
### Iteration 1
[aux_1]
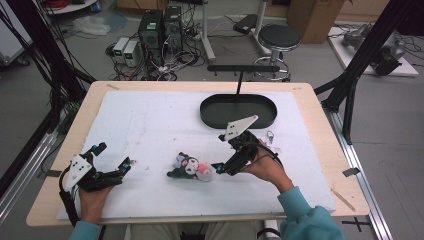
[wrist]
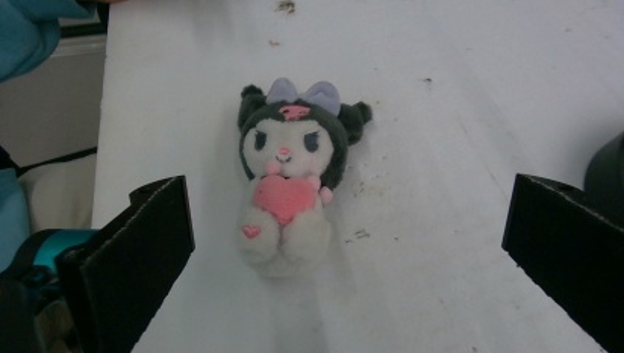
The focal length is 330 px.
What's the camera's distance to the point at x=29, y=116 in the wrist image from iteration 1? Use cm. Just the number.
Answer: 112.0
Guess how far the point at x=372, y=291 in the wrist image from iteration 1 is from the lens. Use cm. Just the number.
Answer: 18.7

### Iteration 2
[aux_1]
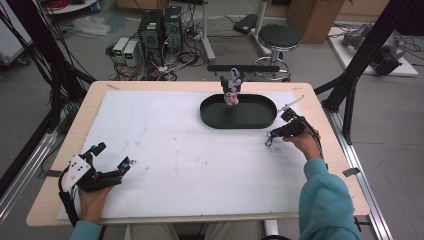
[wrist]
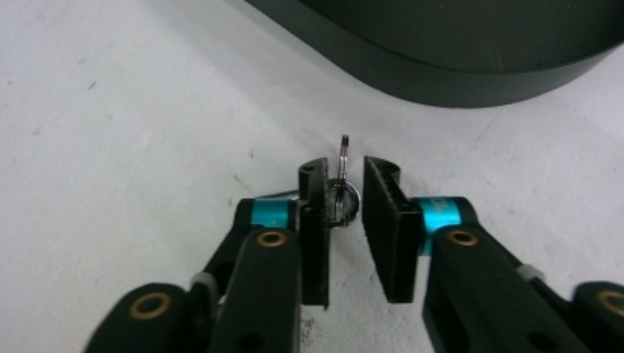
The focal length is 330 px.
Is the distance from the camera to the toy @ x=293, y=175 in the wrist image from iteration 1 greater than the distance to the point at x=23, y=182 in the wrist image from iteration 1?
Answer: No.
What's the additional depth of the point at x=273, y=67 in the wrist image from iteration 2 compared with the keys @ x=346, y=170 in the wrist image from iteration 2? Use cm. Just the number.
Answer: 2.4
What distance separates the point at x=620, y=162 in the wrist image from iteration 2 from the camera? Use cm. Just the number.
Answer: 11.9
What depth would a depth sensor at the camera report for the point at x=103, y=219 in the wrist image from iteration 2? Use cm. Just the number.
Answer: 13.9
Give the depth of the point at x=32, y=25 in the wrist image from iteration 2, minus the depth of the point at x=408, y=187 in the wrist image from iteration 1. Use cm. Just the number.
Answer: -5.7
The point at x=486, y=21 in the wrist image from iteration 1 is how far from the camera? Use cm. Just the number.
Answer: 30.6
